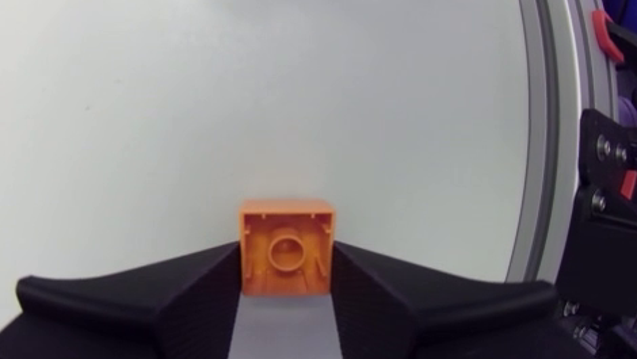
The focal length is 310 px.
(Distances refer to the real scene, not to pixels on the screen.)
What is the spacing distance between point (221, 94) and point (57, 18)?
91 mm

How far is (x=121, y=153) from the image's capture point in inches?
4.07

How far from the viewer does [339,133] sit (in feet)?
0.407

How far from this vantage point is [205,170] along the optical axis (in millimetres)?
113

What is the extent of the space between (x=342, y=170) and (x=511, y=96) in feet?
0.369

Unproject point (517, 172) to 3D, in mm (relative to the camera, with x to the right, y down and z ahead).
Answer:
(117, -3, 154)

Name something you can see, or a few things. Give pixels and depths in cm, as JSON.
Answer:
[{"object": "orange duplo brick", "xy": [286, 247], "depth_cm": 10.0}]

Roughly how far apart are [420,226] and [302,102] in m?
0.079

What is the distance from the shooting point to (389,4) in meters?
0.123

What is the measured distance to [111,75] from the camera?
0.098 metres

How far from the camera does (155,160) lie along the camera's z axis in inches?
4.22

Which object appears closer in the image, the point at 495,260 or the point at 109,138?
the point at 109,138

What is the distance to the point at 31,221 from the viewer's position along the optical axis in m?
0.094

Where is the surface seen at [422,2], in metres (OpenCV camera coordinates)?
(0.053, -0.086, 0.127)

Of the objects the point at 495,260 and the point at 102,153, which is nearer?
the point at 102,153

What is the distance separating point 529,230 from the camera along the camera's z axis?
151 millimetres

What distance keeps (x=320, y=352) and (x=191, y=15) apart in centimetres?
16.5
